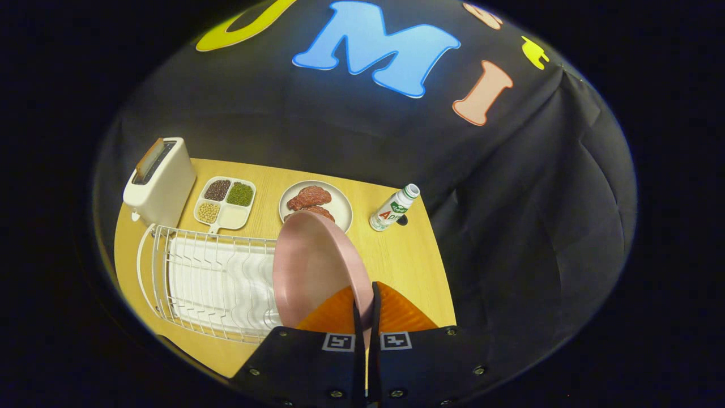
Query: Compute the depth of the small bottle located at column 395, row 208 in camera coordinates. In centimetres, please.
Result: 46.1
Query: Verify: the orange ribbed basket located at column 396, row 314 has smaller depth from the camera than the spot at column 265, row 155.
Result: Yes.
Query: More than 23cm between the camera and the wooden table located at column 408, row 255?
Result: Yes.
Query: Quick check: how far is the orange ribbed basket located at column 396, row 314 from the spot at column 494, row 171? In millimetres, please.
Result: 859
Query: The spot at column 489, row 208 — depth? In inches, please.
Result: 28.2
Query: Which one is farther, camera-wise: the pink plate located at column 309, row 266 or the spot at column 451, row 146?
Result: spot at column 451, row 146
